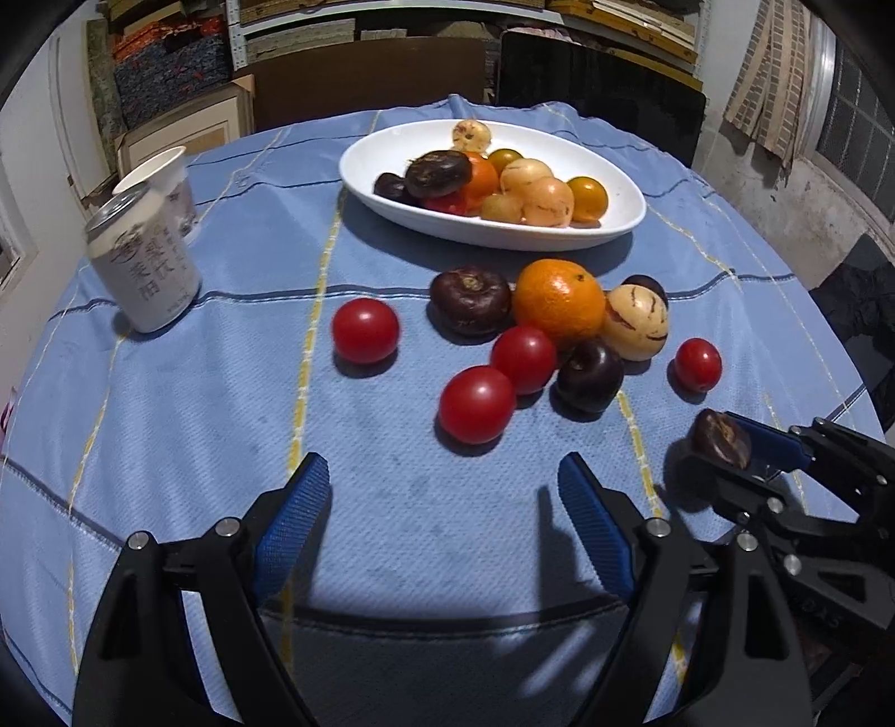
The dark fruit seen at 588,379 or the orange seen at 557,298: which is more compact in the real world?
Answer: The dark fruit.
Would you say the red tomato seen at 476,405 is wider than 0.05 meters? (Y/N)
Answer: N.
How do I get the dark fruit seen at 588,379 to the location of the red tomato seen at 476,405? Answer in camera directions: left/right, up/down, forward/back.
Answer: Left: 0.049 meters, down: 0.009 meters and back: 0.009 meters.
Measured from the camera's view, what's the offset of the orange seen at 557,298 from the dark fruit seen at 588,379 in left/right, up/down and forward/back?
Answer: Left: 0.011 meters, up: 0.036 meters and forward: 0.007 meters.
